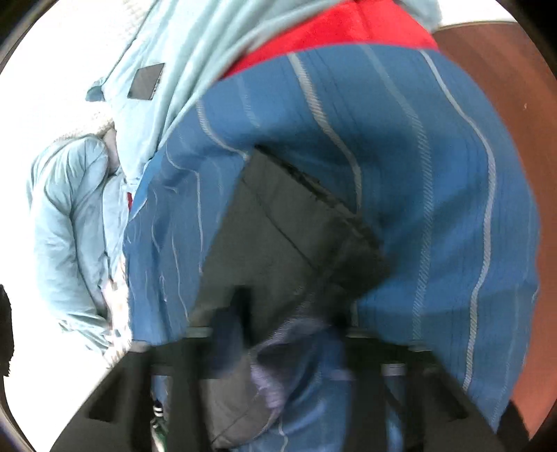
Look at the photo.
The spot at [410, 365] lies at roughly 5 cm from the camera.
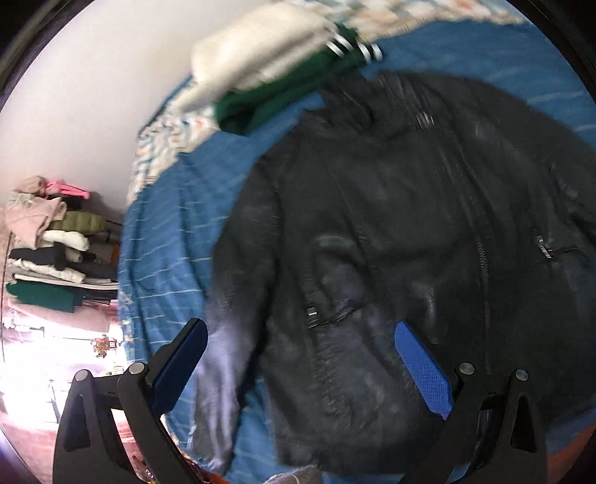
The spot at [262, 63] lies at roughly 28 cm from the camera.
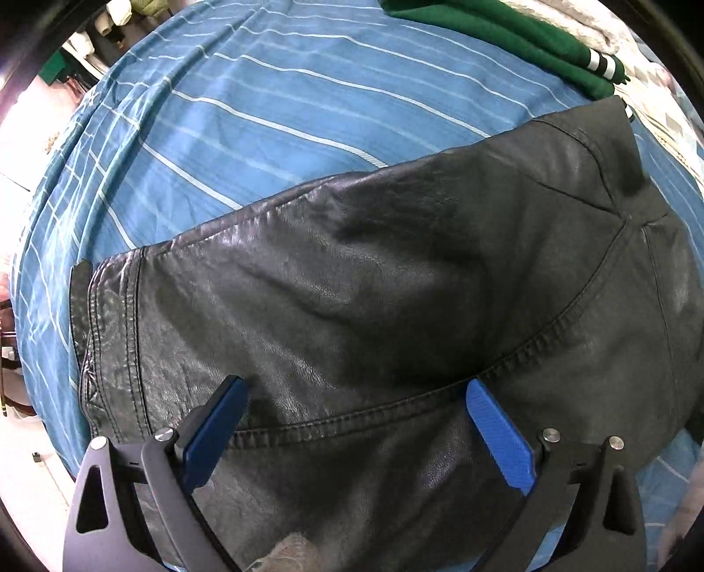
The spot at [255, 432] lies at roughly 11 cm from the camera.
